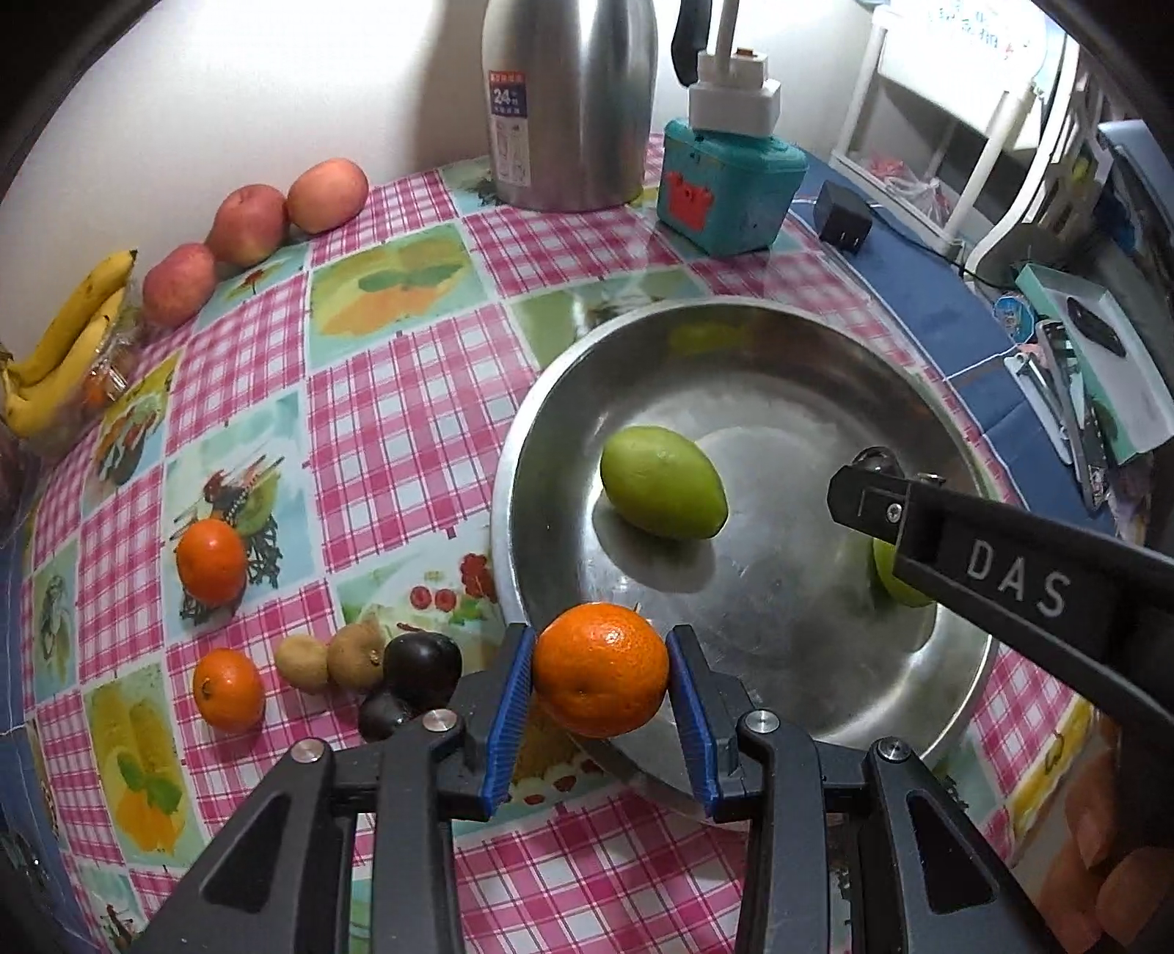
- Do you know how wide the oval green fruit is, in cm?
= 5.1
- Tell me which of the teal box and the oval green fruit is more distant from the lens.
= teal box
